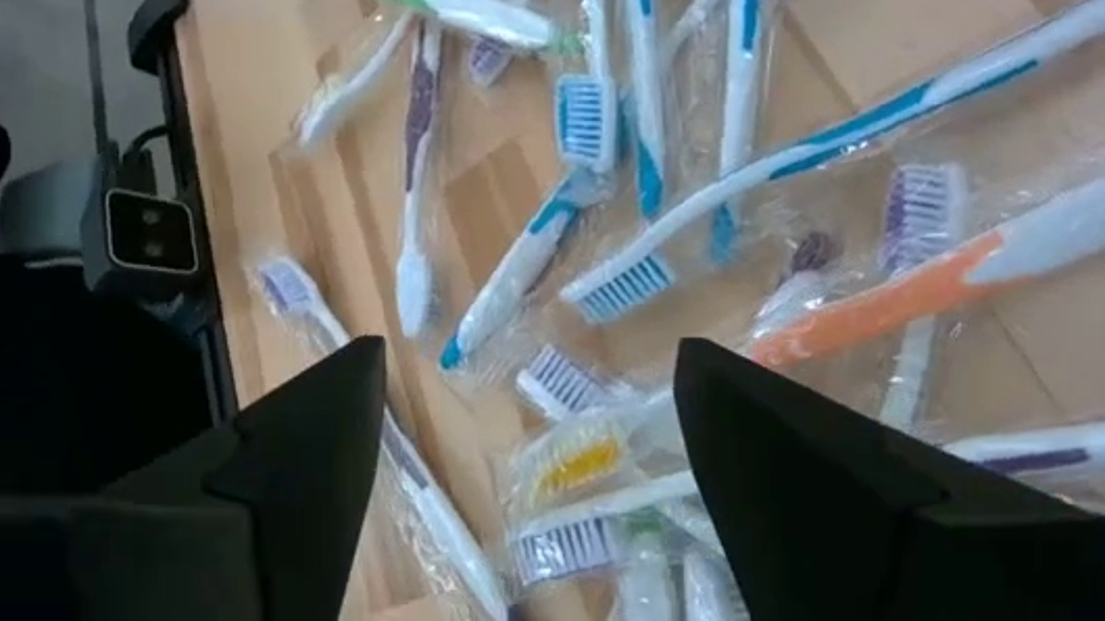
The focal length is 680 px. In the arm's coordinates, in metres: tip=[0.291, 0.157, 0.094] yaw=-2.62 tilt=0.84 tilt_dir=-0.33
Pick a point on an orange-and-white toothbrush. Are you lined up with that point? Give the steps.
Orange-and-white toothbrush: at (1081, 224)
Going straight down, the gripper lands at: (725, 386)
Gap right in the picture ≈ 0.080 m
Gap up in the picture ≈ 0.033 m
Picture right, in the arm's axes = (cos(yaw), sin(yaw)) = (cos(-2.62), sin(-2.62)) = (-0.867, -0.498)
Picture up, in the arm's axes = (-sin(yaw), cos(yaw)) = (0.498, -0.867)
Move = gap right · picture right + gap up · picture up = 0.080 · (-0.867, -0.498) + 0.033 · (0.498, -0.867) = (-0.053, -0.068) m
Target = tip + move = (0.291, 0.157) + (-0.053, -0.068) = (0.238, 0.089) m
Distance to move = √((-0.053)² + (-0.068)²) = 0.086 m
Lined up (within 0.02 m)? 0.086 ≥ 0.02, so no
